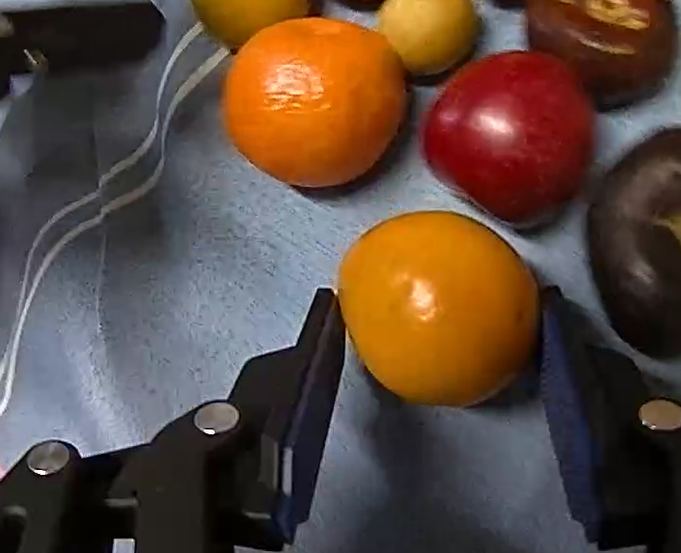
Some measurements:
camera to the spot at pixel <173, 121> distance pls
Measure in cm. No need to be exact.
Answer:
The depth is 19 centimeters.
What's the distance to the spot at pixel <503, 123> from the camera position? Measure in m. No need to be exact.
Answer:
Looks like 0.11 meters.
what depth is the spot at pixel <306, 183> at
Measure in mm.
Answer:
145 millimeters from the camera.
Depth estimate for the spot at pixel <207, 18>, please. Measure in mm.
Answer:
That's 166 millimeters.
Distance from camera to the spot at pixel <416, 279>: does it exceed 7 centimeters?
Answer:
Yep.
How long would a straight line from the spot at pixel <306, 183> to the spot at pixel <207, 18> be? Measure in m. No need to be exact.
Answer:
Approximately 0.07 meters.
